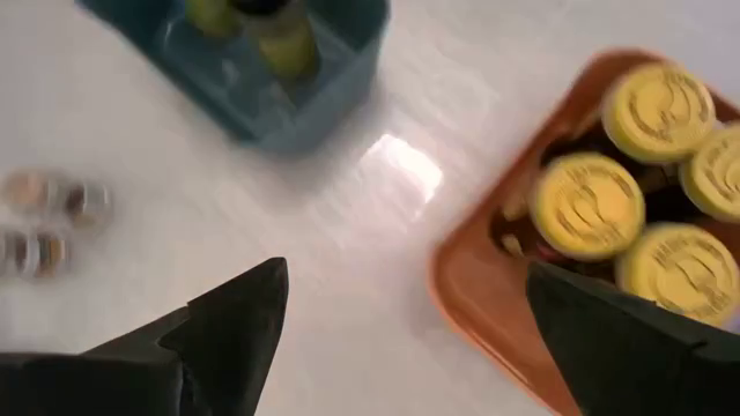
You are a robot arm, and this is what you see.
Question: If this image were displayed normally, would the yellow lid at 586,203 show up on the left or right half?
Answer: right

Question: Sorting by position in the frame with the highest in the image listed first, which of the yellow-lidded jar at 659,104 or the yellow lid at 586,203 comes first?
Answer: the yellow-lidded jar

Question: If I push the yellow lid at 586,203 from its right side, will it move toward the centre or away from the centre of the photo?
Answer: toward the centre

